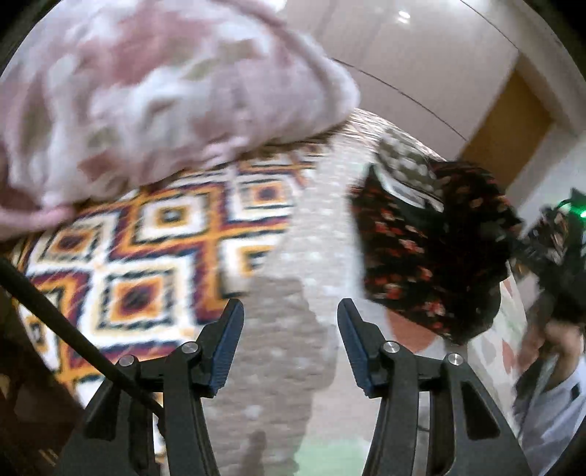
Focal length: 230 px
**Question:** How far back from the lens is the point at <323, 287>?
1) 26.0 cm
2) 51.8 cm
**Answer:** 1) 26.0 cm

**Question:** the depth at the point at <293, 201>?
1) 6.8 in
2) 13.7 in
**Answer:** 2) 13.7 in

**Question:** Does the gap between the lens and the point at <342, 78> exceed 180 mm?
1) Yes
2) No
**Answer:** 1) Yes

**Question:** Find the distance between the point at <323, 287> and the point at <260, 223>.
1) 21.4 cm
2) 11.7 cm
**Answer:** 2) 11.7 cm

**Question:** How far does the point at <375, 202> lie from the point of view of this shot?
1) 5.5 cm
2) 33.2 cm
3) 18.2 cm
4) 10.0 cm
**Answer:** 2) 33.2 cm

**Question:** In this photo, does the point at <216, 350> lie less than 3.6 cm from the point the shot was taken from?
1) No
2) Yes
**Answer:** 1) No

